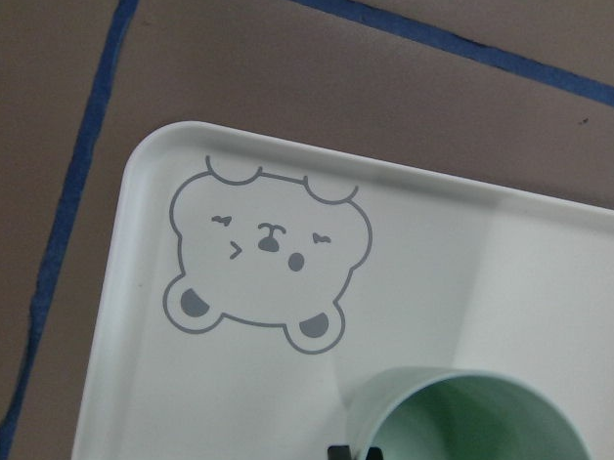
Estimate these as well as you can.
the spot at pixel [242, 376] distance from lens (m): 0.232
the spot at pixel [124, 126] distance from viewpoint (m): 0.223
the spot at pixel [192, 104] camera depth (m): 0.224
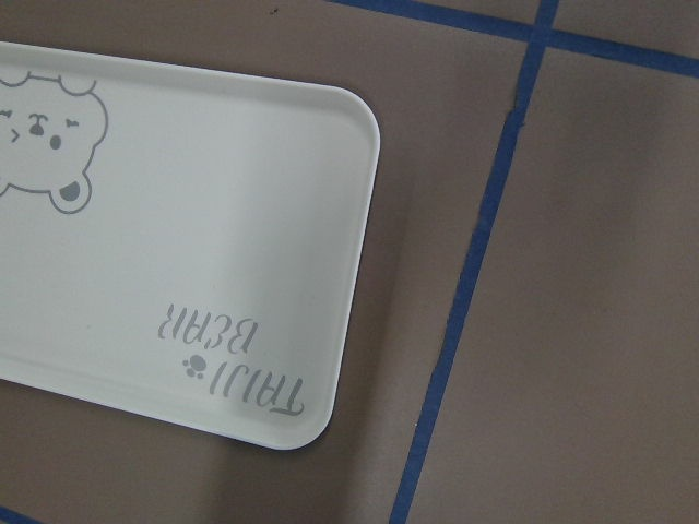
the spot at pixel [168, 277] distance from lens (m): 0.330
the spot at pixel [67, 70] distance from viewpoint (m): 0.334
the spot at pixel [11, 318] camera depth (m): 0.348
